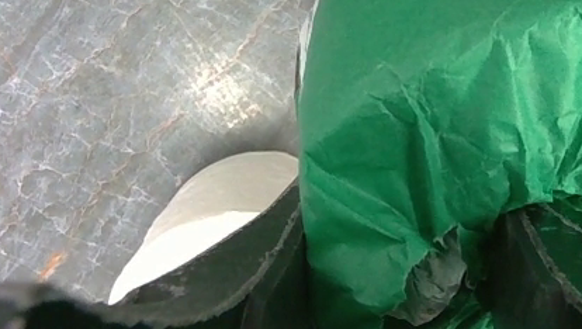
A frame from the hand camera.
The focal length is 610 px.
If you stretched a string from the spot at (87,82) straight to the spot at (349,277), how long would it be? Round it. Don't use digits. Answer: Thirty centimetres
Tell me the distance from the viewpoint to the spot at (69,121). Round it. Don't use digits. Answer: Thirty-eight centimetres
Give me the range from the camera to the spot at (496,132). Round it. Don't use digits. Answer: Nine centimetres
Depth estimate for the spot at (160,31), please. Round it. Don't use digits. Answer: Thirty-six centimetres
